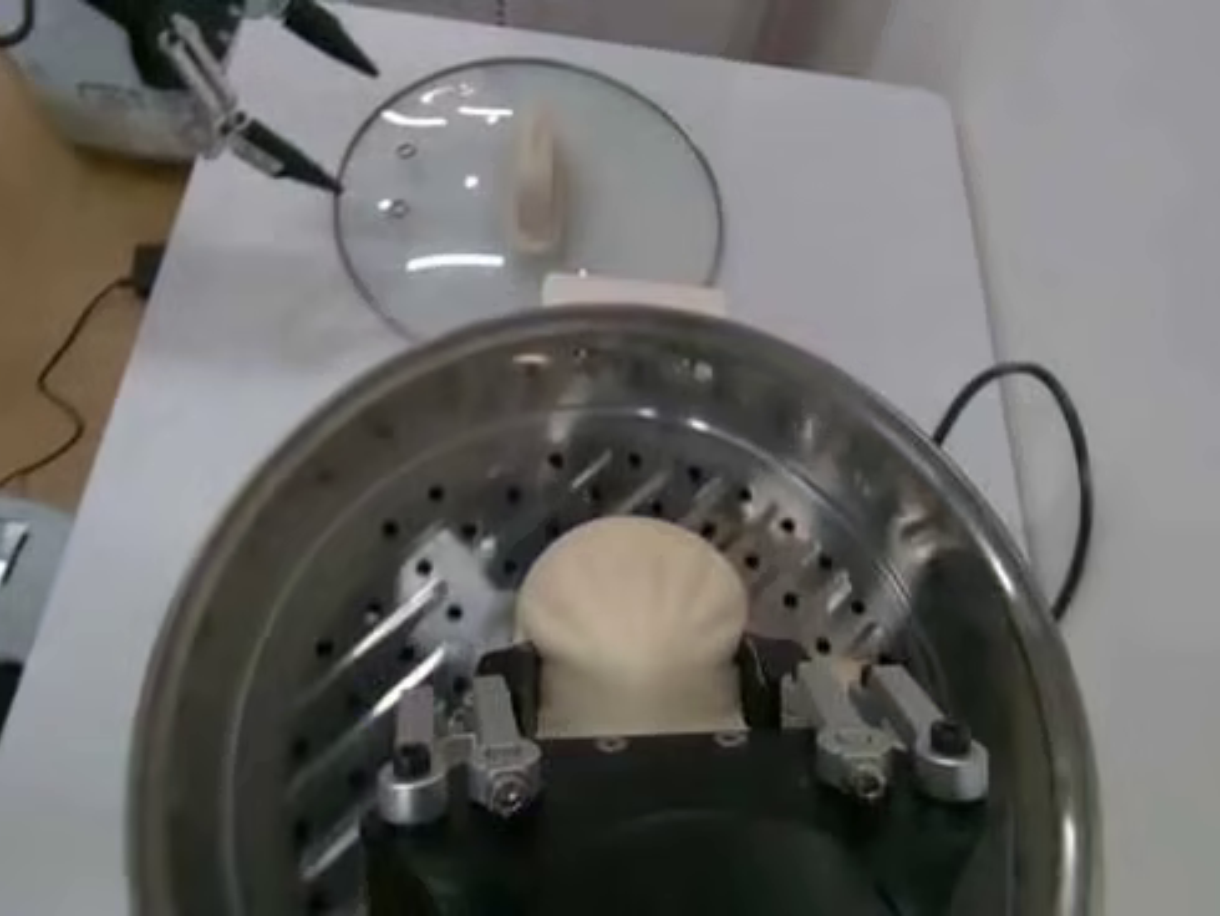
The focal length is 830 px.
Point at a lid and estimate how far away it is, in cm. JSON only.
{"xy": [439, 175], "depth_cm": 58.0}
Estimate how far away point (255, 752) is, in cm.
29.0
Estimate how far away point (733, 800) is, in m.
0.146
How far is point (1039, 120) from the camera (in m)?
0.541
